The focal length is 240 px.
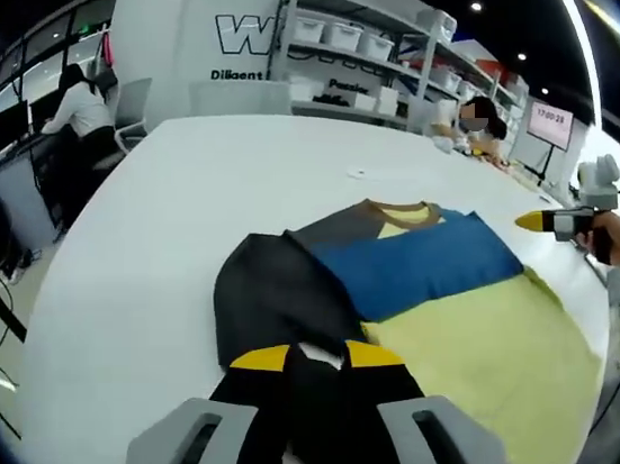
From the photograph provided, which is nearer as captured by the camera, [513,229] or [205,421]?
[205,421]

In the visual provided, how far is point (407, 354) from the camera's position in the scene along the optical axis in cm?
15.1

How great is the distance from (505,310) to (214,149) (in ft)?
1.84

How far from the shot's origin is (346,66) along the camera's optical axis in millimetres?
2267

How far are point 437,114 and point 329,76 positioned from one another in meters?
1.48

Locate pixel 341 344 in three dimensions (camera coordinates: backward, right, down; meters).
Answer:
(-0.148, 0.021, 0.076)

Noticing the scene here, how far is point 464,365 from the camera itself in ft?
0.47

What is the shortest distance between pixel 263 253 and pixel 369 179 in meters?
0.28

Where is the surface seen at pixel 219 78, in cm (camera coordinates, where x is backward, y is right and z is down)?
(-190.8, -90.9, -155.0)

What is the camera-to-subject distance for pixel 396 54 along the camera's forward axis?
7.468 feet

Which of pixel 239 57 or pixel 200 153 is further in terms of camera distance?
pixel 239 57

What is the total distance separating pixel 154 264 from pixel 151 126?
96.07 inches

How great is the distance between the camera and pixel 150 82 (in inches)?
46.21

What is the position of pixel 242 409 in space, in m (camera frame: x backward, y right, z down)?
(-0.055, -0.021, 0.053)

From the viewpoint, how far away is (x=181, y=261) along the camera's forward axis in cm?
19.9

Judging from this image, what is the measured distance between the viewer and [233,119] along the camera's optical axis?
2.375ft

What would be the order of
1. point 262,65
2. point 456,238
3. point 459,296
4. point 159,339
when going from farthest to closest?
1. point 262,65
2. point 456,238
3. point 459,296
4. point 159,339

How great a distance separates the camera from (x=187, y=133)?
555 millimetres

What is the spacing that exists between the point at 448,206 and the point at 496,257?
6.17 inches

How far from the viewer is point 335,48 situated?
1.58 m

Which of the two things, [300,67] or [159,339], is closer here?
[159,339]

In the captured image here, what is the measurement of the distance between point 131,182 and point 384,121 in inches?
112.99

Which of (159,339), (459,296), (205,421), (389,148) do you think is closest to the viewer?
(205,421)
